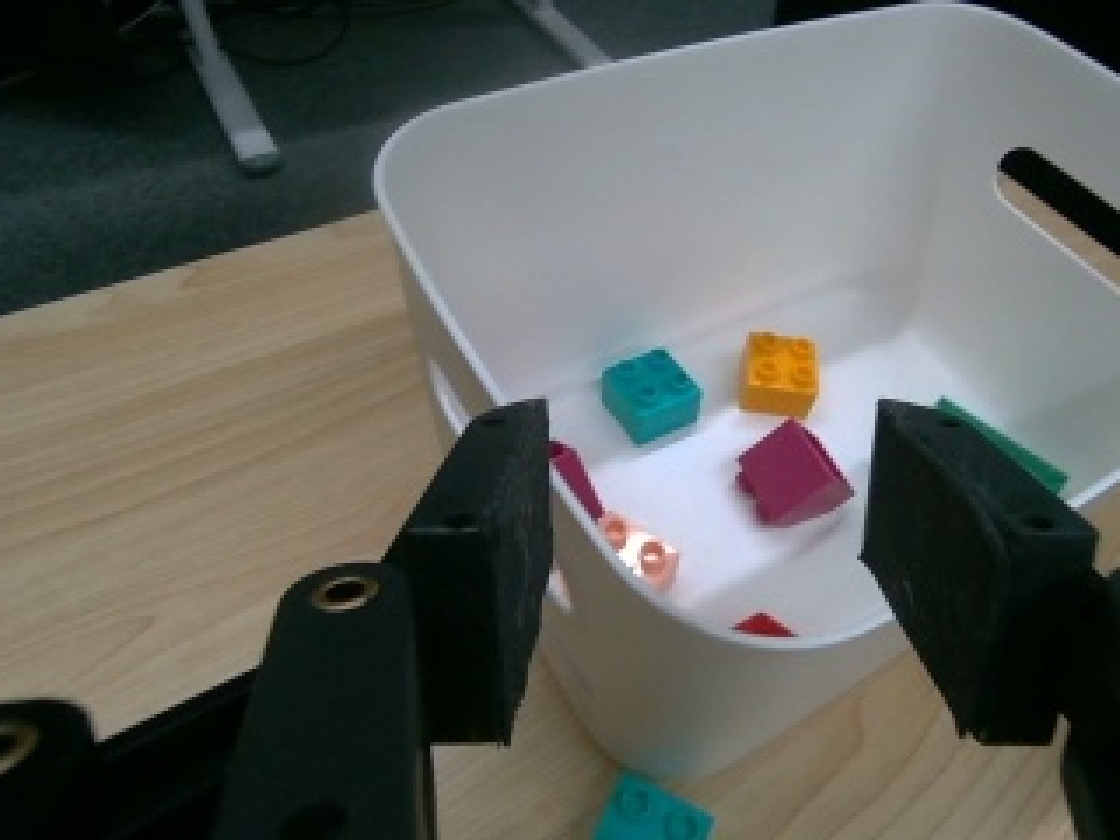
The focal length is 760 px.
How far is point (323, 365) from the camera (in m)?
0.340
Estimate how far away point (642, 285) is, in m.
0.319
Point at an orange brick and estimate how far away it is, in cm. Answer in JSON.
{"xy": [782, 372], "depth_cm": 33.5}
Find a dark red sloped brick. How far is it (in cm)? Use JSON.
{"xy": [792, 474], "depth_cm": 29.8}
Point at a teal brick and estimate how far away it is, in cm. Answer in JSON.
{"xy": [649, 390], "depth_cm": 31.8}
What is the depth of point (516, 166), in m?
0.241
